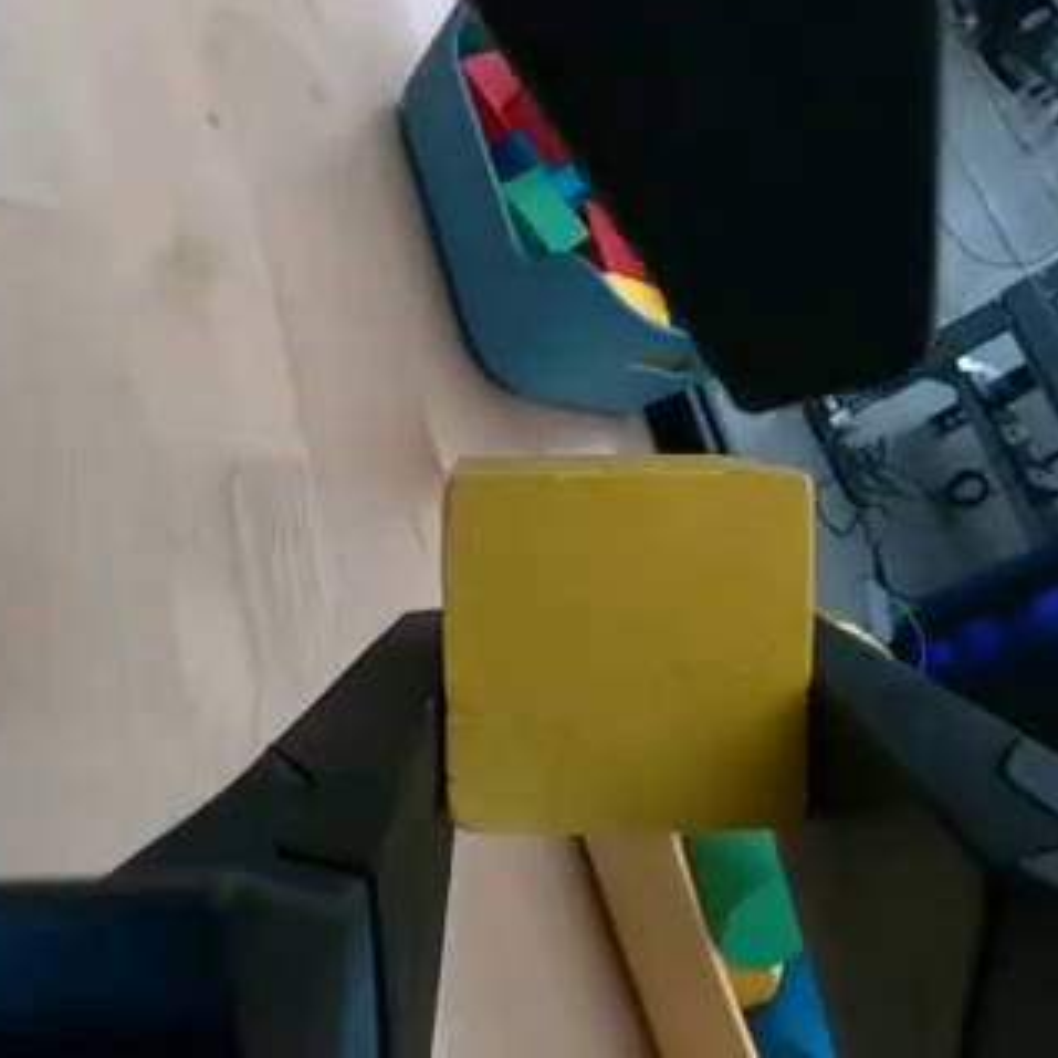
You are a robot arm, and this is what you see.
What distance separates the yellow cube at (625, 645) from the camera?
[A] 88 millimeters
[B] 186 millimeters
A
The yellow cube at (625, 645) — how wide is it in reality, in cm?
3.0 centimeters
